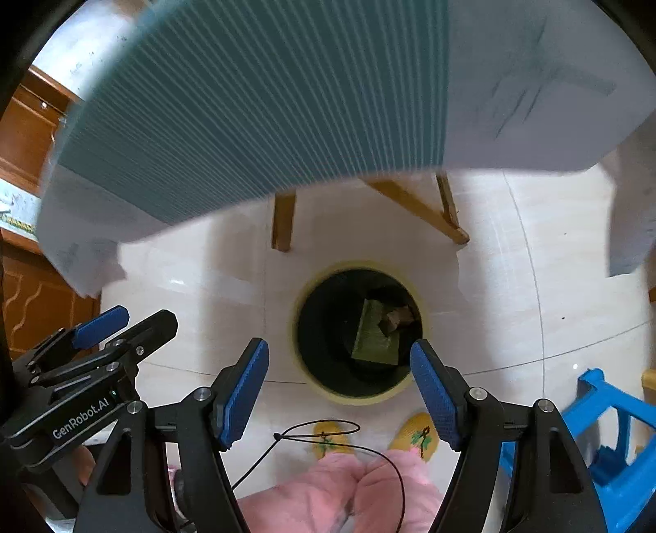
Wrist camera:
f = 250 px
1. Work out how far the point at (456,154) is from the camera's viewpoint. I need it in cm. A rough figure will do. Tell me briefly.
13 cm.
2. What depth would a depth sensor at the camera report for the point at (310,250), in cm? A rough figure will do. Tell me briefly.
71 cm or so.
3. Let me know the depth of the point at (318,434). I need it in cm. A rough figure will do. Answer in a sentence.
It's 61 cm away.
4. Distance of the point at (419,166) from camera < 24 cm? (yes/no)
yes
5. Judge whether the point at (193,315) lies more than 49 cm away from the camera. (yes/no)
yes
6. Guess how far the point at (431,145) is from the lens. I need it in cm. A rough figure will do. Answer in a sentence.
It's roughly 12 cm from the lens.
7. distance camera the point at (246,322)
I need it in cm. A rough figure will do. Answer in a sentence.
I'd say 74 cm.
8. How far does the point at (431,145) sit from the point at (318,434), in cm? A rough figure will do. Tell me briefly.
71 cm or so.
